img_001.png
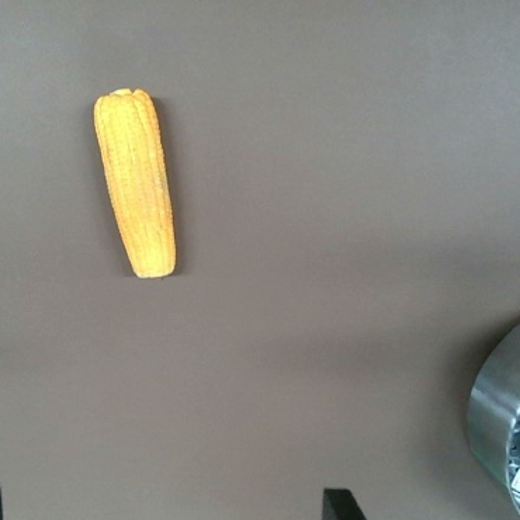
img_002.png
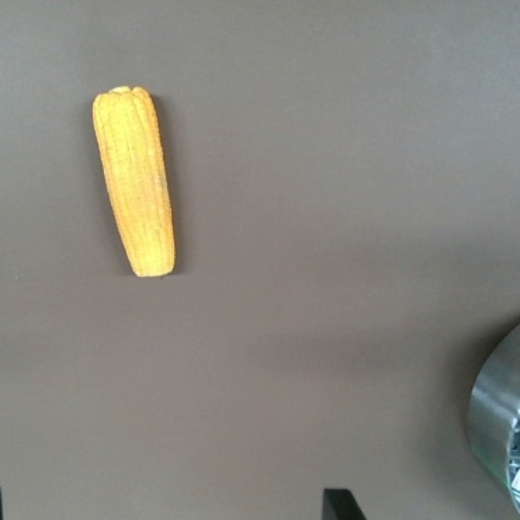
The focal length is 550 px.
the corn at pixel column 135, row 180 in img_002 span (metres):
0.152
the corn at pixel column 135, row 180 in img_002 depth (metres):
0.433
